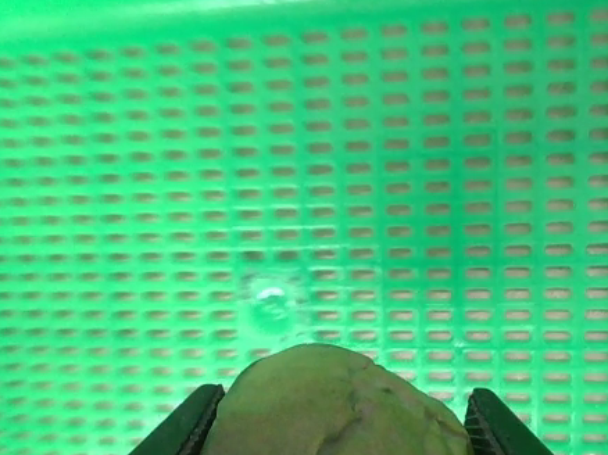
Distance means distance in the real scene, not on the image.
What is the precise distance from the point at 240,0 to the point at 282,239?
0.240ft

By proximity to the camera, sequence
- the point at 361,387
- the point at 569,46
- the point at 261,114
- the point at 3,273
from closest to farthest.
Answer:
the point at 361,387
the point at 569,46
the point at 261,114
the point at 3,273

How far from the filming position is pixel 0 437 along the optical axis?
20.9 centimetres

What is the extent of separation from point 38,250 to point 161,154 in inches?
2.27

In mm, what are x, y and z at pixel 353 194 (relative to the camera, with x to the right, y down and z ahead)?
(15, -10, 168)

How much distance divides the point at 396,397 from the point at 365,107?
0.339 feet

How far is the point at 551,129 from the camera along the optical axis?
6.04 inches

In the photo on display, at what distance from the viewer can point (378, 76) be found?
16.2 cm

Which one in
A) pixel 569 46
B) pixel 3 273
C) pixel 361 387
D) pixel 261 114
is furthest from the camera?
pixel 3 273

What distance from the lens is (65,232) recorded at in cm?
19.1

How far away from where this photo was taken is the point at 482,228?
0.529 feet

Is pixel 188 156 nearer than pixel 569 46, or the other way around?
pixel 569 46

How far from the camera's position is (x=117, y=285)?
0.623 ft

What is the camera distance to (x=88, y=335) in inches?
7.69

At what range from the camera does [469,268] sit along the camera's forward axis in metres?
0.164

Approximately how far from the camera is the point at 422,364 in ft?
0.565

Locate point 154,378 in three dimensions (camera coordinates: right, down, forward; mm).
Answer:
(-52, 53, 193)

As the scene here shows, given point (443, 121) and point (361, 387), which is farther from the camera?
point (443, 121)

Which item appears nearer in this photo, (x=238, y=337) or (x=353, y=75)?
(x=353, y=75)

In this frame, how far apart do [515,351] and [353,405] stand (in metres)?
0.105

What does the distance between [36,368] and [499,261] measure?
0.165 meters

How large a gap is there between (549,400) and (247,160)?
0.397 feet

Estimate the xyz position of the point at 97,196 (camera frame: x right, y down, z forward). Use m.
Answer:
(-0.068, -0.010, 0.186)
